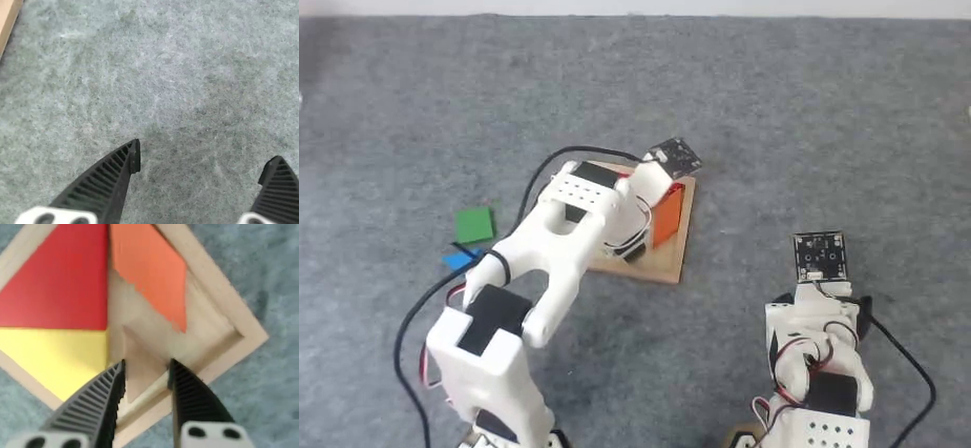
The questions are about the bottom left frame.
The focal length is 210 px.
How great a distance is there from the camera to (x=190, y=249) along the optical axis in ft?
0.33

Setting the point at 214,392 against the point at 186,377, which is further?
the point at 214,392

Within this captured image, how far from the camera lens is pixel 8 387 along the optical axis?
14.0 centimetres

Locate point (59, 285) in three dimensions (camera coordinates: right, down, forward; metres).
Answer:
(-0.046, -0.026, 0.108)

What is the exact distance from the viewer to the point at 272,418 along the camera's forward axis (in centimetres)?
14.0

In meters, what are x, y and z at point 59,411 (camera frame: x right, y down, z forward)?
(-0.036, 0.030, 0.085)

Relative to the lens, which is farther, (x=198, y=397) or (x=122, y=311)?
(x=122, y=311)

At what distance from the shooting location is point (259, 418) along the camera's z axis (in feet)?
0.46

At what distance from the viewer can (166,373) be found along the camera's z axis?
13.0 centimetres

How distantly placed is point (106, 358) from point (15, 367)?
0.178ft

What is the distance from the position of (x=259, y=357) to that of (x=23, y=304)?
0.446 ft

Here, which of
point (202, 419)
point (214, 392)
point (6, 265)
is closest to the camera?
point (202, 419)

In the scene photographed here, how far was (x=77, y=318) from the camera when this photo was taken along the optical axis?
11.3 cm

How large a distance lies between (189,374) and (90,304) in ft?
0.21

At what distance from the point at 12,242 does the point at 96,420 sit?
0.09 meters

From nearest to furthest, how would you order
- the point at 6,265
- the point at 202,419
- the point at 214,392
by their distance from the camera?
the point at 202,419 → the point at 6,265 → the point at 214,392

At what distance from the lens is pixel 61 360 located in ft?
0.40

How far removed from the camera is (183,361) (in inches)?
5.02

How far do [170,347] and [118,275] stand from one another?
1.97 inches

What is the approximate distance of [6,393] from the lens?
141 millimetres

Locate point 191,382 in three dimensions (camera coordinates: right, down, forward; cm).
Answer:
(2.1, 2.3, 10.4)

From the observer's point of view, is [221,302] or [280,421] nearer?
[221,302]

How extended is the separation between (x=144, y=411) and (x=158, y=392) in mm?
16
